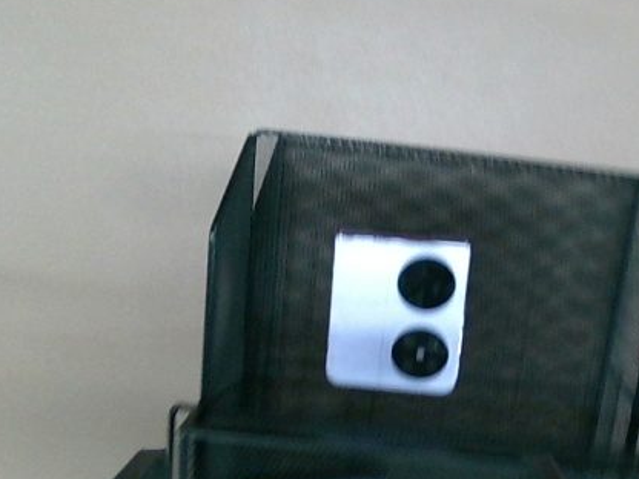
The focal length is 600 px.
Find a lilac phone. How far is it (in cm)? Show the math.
Position in the image: (400, 315)
Opposite edges: (391, 392), (403, 238)
Size in the image = sqrt((403 - 391)**2 + (392 - 238)**2) = 154 px
Physical size ~ 8.8 cm
Distance from the camera = focal length * physical size / size in the image = 600 * 8.8 / 154 = 34.3 cm
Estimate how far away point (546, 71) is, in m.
0.385
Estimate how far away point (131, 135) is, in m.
0.393
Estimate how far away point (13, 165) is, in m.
0.397
